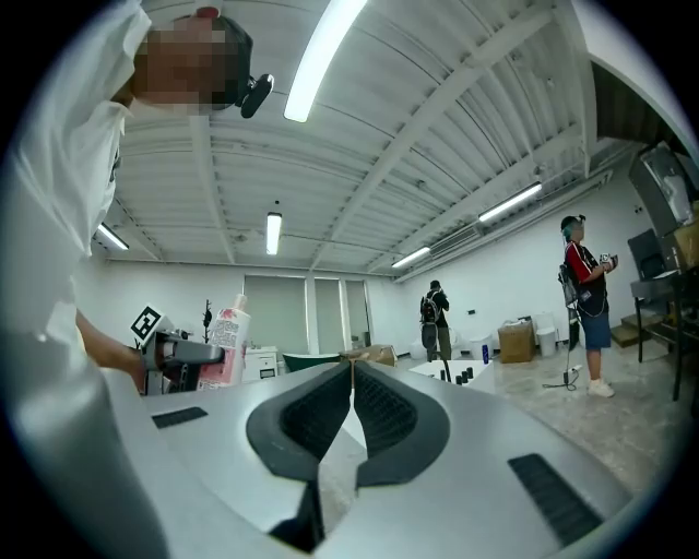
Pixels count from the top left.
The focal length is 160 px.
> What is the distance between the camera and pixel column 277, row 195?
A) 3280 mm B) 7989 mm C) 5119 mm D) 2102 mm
D)
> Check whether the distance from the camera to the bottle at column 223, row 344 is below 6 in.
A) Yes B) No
B)
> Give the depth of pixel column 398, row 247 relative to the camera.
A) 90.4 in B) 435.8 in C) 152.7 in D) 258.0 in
C)
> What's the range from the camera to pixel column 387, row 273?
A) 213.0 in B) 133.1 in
A)
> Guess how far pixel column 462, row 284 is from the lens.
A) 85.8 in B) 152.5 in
B)
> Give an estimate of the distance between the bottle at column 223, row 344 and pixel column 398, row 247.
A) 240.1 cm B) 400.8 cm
B)
